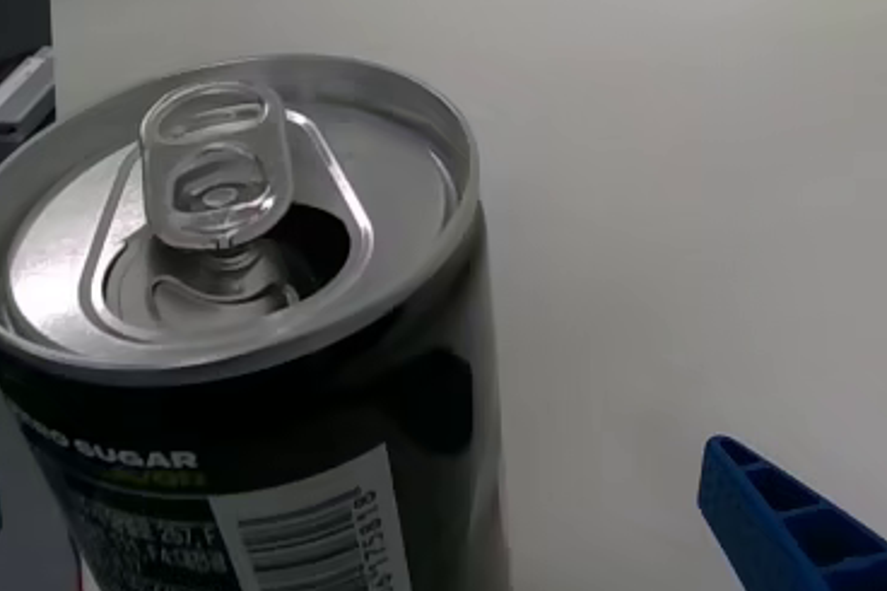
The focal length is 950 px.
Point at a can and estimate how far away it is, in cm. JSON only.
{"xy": [263, 370], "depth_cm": 7.8}
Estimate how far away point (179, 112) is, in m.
0.106
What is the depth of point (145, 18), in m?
0.398
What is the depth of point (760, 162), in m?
0.255
